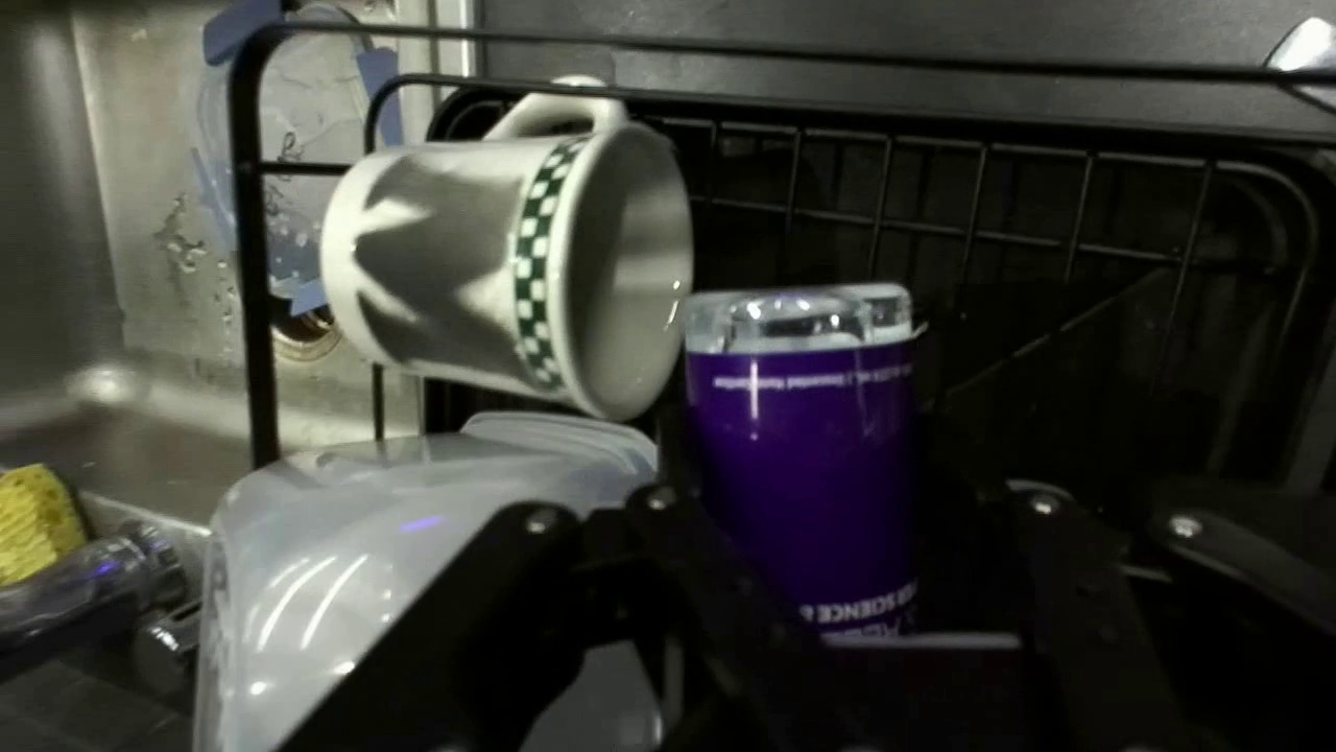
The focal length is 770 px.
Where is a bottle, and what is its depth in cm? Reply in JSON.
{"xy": [800, 353], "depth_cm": 14.4}
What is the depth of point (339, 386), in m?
0.596
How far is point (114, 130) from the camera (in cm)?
60.6
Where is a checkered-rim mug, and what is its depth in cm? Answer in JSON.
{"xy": [507, 238], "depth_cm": 19.7}
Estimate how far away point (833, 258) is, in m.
0.260
